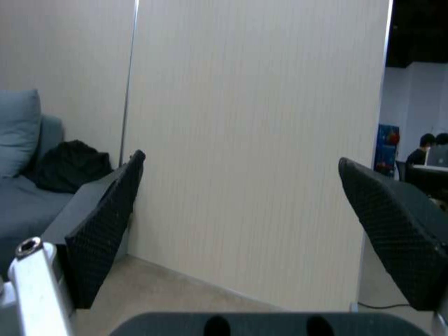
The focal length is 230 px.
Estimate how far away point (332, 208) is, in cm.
106.3
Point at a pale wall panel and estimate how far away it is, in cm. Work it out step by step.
Pixel: (251, 139)
Opposite edges: (126, 135), (371, 157)
Apparent size = √((371 - 126)² + (157 - 135)²) = 246 px
Physical size ≈ 127.1 cm
Distance = focal length · physical size / apparent size = 230 · 127.1 / 246 = 118.8 cm
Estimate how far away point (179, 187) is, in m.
1.249
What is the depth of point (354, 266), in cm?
104.2
